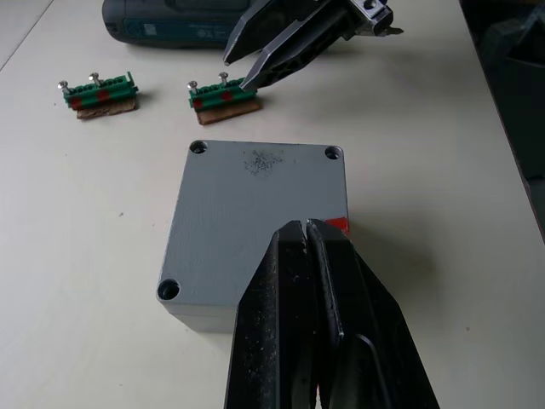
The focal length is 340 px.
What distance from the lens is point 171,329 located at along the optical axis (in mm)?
169

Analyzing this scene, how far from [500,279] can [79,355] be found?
222 mm

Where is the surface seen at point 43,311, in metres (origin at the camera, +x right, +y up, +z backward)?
(-0.121, -0.056, -0.173)

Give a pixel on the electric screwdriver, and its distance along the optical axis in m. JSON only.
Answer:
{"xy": [183, 26], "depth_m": 0.258}

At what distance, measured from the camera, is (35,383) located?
0.156m

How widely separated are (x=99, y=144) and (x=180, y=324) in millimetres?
140

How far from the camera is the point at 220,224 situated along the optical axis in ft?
0.447

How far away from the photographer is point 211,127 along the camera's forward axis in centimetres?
24.0

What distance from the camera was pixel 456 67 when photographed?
0.273 m

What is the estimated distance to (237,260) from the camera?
0.129m

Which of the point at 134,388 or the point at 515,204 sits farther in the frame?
the point at 515,204

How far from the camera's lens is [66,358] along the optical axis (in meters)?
0.162

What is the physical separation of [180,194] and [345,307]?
100mm

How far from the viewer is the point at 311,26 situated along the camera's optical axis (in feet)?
0.657

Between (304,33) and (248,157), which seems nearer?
(248,157)

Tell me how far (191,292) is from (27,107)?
22.5cm

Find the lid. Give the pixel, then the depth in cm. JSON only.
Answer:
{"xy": [255, 213], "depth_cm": 13.9}

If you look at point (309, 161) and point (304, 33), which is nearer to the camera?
point (309, 161)

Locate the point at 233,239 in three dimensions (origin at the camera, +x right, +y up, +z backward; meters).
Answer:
(-0.016, -0.014, -0.133)
